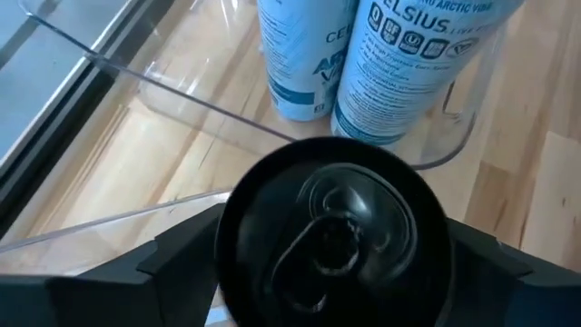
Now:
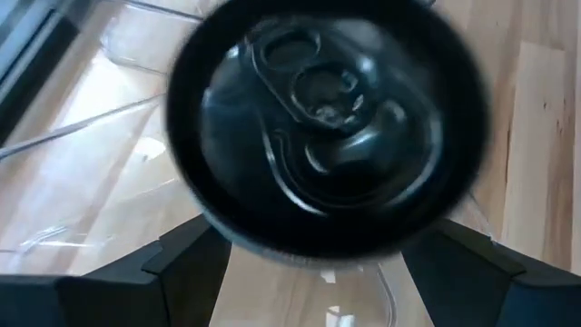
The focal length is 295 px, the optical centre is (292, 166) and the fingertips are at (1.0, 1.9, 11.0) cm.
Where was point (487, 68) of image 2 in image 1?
[508, 158]
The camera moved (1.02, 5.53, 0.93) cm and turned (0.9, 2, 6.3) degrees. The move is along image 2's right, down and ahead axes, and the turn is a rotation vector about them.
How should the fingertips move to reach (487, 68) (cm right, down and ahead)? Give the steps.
Same point in image 1: (508, 158)
Lens distortion: small
Without the rotation = (508, 158) rotated by (-0.9, -2, -6.3) degrees = (491, 140)
Shift in y = 140 − 68 = 72 px
Pixels from centre = 140 − 166 = -26 px
Depth = (focal length × move down − pixels from centre × move ahead) / shift = (295 × 5.53 − (-26) × 0.93) / 72 = (1631.35 − (-24.18)) / 72 = 1655.53 / 72 = 23.0 cm
Right of the camera ≈ 15.4 cm
Down from the camera ≈ -7.7 cm
Offset = (right, down, depth) − fingertips = (15.4, -7.7, 23.0) − (1.0, 1.9, 11.0) = (14.4, -9.6, 12.0) cm
Between the fingers? no
